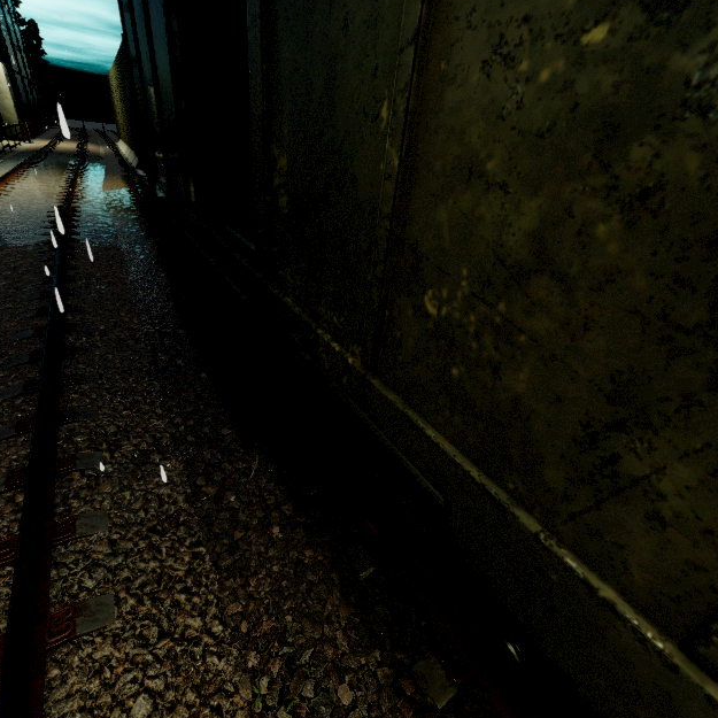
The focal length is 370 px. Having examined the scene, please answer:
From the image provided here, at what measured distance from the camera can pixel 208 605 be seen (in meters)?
2.42

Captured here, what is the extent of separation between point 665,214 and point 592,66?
363 mm

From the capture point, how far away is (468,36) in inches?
39.8

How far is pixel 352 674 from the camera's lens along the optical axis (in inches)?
83.8

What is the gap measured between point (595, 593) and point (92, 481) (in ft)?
11.5

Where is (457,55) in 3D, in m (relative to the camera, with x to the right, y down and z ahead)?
(0.28, -0.87, 1.05)

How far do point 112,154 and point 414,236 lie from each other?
36468mm

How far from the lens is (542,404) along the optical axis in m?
1.04

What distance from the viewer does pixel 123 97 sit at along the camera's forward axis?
1106cm

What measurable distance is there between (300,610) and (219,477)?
135 cm

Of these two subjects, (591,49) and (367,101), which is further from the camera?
(367,101)

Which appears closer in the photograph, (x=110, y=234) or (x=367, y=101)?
(x=367, y=101)

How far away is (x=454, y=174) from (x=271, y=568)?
2.70 metres

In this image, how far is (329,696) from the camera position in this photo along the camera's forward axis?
205cm

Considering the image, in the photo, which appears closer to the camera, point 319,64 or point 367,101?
point 367,101

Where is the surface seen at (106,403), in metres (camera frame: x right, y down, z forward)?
(-2.67, 0.47, 3.90)

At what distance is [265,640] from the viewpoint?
2.28 metres

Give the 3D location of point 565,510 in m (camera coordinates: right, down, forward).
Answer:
(0.59, 0.43, 1.05)

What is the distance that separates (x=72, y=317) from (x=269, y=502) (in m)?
4.49

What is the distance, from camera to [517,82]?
0.92m

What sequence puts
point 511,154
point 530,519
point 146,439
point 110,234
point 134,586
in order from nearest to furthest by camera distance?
1. point 511,154
2. point 530,519
3. point 134,586
4. point 146,439
5. point 110,234

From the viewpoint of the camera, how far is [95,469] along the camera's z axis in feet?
10.3

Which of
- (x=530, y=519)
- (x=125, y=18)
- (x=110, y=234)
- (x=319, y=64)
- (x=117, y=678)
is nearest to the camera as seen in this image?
(x=530, y=519)
